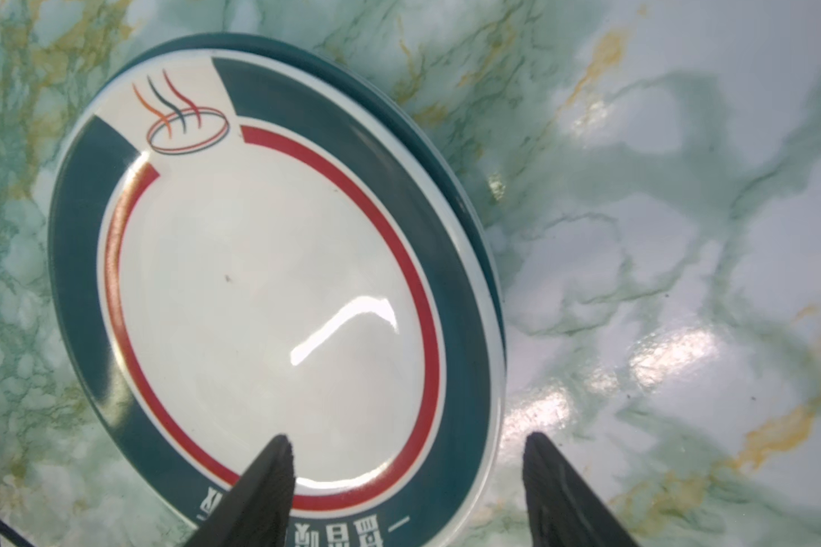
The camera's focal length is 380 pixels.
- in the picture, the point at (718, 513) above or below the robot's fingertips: below
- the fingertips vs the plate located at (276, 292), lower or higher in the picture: lower
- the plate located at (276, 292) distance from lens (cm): 14.2
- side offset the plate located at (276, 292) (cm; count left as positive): +4.7
